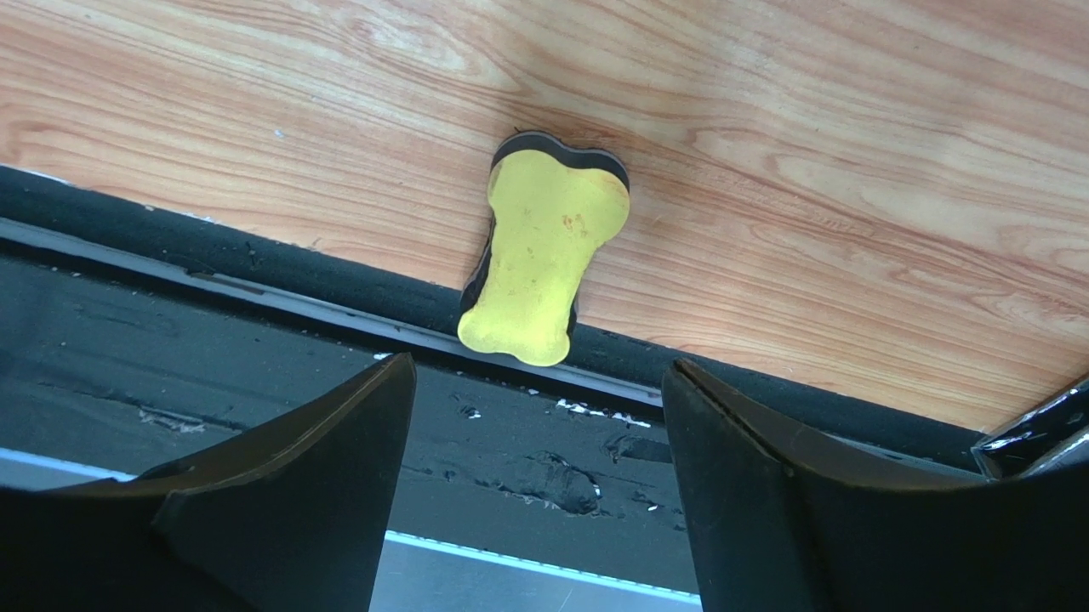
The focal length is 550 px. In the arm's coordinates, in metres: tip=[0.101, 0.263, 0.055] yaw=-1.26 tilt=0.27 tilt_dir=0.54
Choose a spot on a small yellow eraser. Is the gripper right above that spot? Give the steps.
Small yellow eraser: at (544, 261)
Where the gripper would land: (540, 312)
Gap right in the picture ≈ 0.000 m
Gap up in the picture ≈ 0.018 m
Picture right, in the arm's axes = (cos(yaw), sin(yaw)) = (cos(-1.26), sin(-1.26)) = (0.306, -0.952)
Picture up, in the arm's axes = (-sin(yaw), cos(yaw)) = (0.952, 0.306)
Move = gap right · picture right + gap up · picture up = 0.000 · (0.306, -0.952) + 0.018 · (0.952, 0.306) = (0.017, 0.006) m
New position = tip + move = (0.101, 0.263) + (0.017, 0.006) = (0.118, 0.269) m
Length of the move = √(0.017² + 0.006²) = 0.018 m
Lined up (within 0.02 m)? 0.018 < 0.02, so yes
